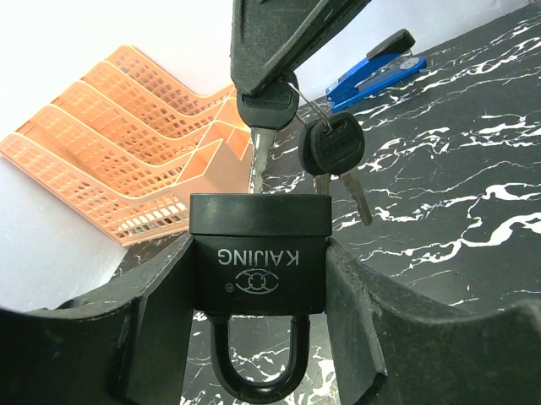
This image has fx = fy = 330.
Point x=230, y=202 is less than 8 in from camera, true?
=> yes
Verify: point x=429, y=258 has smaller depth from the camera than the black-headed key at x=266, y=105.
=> no
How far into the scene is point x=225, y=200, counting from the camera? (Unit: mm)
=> 124 mm
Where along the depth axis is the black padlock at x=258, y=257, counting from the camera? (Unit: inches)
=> 4.9 in
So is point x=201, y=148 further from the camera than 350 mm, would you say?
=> yes
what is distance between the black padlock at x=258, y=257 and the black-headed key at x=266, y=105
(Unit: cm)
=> 6.4 cm
